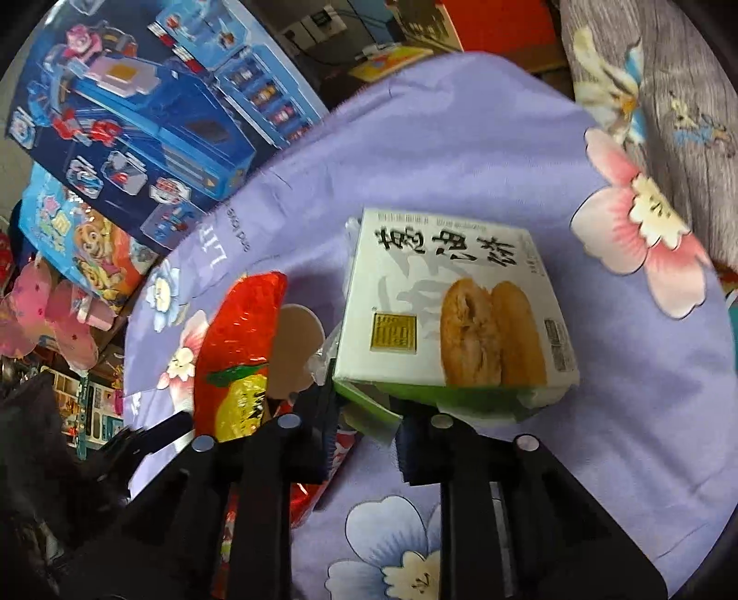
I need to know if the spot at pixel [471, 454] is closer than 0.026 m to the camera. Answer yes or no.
no
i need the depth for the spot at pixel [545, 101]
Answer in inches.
7.3 in
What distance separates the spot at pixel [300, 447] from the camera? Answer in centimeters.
7.3 cm
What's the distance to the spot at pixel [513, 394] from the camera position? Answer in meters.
0.090 m
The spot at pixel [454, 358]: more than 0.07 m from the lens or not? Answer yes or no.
yes
